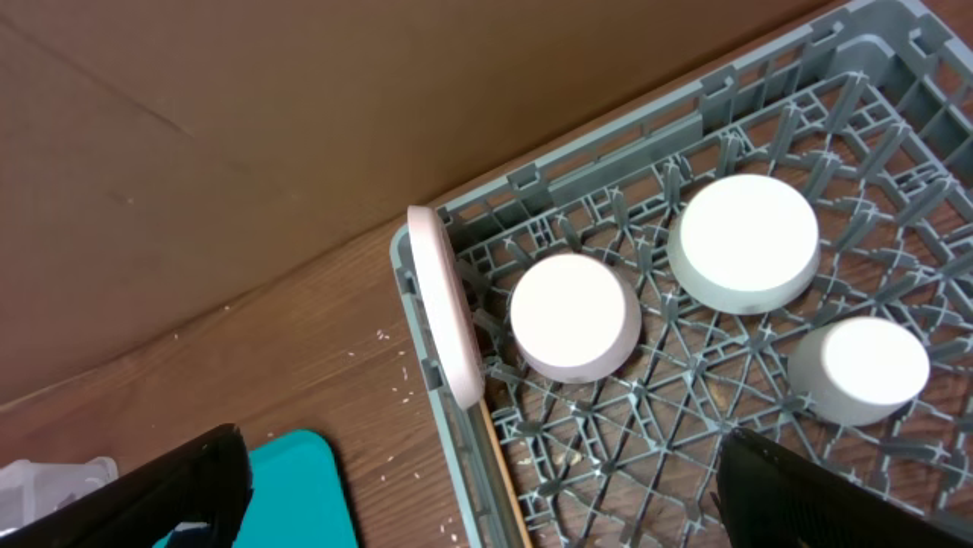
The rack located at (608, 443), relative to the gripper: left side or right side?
right

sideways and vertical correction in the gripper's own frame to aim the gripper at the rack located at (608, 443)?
right by 115 mm, down by 260 mm

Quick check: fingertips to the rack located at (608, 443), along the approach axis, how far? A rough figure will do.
about 275 mm

